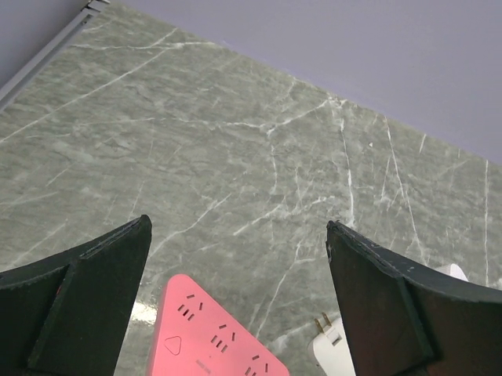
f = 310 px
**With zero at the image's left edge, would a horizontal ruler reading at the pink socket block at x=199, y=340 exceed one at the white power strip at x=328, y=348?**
No

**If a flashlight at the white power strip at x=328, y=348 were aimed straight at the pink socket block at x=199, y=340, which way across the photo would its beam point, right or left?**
Left

